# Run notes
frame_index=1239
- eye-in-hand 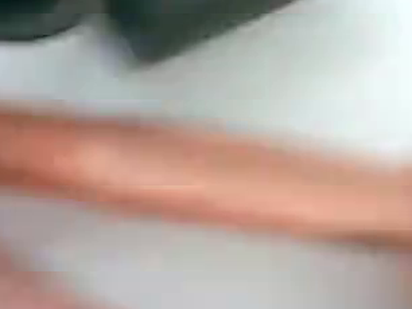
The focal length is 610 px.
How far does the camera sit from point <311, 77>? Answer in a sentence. It's about 5.9 inches away.
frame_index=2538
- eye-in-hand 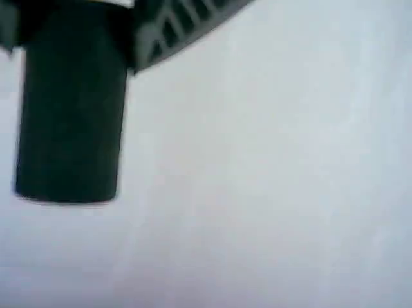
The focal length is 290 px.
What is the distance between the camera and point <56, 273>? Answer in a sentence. It's roughly 9.5 inches from the lens.
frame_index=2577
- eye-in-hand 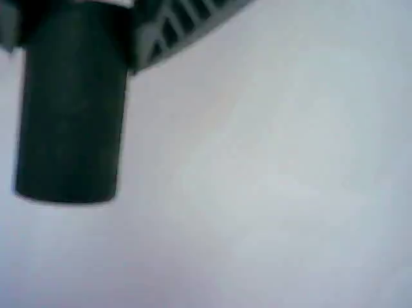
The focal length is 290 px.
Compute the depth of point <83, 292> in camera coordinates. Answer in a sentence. Its depth is about 7.9 inches.
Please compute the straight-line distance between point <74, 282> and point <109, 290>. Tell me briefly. 1.0 inches or so.
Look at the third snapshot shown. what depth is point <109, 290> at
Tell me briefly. Estimated at 7.8 inches.
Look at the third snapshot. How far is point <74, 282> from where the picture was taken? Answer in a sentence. It's 8.0 inches away.
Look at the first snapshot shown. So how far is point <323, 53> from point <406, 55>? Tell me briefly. roughly 0.8 inches
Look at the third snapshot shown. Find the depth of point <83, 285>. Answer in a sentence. Point <83, 285> sits about 7.9 inches away.
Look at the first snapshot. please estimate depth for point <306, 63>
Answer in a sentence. I'd estimate 5.8 inches.
